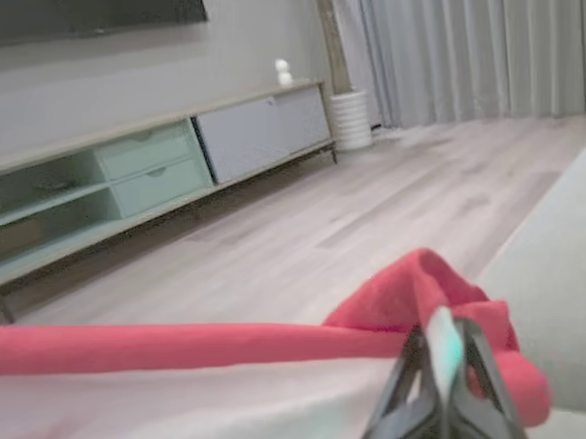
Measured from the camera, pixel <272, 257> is 2.00 m away.
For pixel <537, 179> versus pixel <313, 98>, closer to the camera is pixel <537, 179>.
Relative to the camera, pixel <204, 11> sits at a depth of 2.88 m.
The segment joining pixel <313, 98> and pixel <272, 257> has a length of 1.39 m.
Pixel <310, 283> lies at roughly 1.68 m from the camera.
